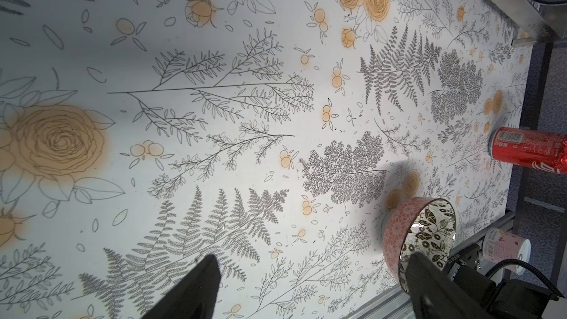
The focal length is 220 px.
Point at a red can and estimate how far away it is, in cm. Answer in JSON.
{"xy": [534, 153], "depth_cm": 38.5}
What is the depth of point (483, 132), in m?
0.429
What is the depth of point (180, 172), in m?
0.171
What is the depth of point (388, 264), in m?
0.268
